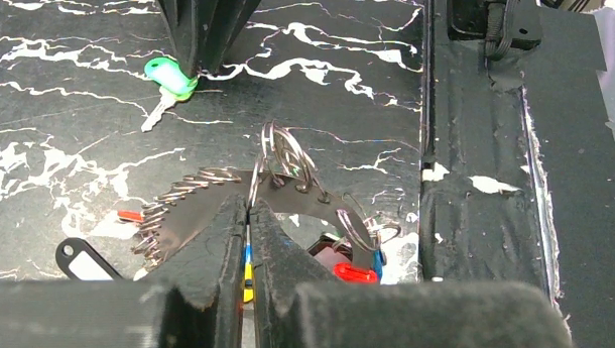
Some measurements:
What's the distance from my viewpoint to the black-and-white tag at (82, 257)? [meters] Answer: Roughly 0.245m.
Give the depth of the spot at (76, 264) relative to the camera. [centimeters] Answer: Roughly 24.2cm.
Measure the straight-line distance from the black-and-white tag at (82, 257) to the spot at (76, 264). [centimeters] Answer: Roughly 0.5cm.
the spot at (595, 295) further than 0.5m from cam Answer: Nope.
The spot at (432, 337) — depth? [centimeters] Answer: Roughly 3.3cm.
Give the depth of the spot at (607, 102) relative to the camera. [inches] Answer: Roughly 13.1in.
